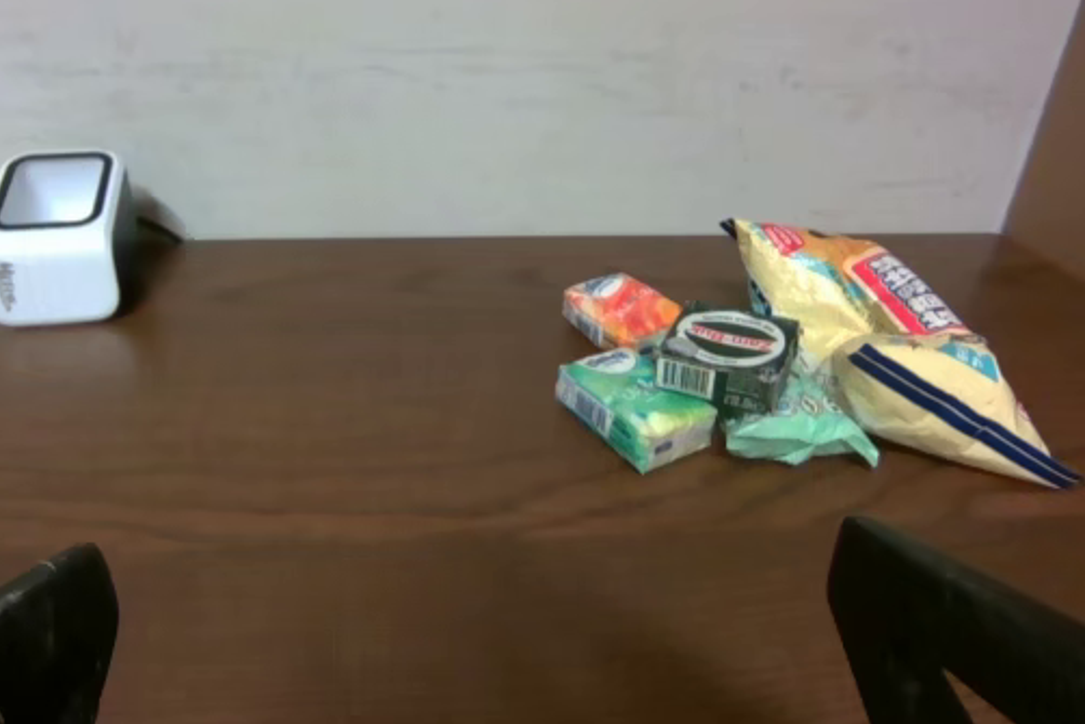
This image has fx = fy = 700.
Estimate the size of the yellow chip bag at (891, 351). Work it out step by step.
Actual size ≈ 19.5 cm
Edges: (765, 226), (1016, 476)
Size in pixels = sqrt((1016 - 765)^2 + (476 - 226)^2) = 354 px
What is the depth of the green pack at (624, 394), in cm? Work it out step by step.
Actual size ≈ 7.6 cm
Edges: (584, 359), (690, 451)
Size in pixels = sqrt((690 - 584)^2 + (451 - 359)^2) = 140 px
Depth = focal length * actual size / size in pixels = 700 * 7.6 / 140 = 38.0 cm
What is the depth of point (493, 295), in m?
0.53
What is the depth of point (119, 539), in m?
0.32
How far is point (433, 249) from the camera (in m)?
0.60
